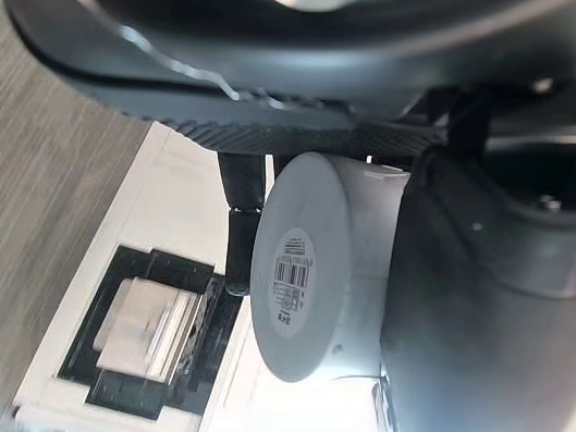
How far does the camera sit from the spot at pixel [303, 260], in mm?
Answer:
88 millimeters.
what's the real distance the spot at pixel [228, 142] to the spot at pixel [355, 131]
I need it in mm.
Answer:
37 millimeters.
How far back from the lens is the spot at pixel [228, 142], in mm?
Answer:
95 millimeters.
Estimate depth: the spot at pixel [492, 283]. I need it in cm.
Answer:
4.2 centimeters.
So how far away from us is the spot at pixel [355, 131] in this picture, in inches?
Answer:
3.1 inches.
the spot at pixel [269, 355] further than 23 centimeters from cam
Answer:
No.
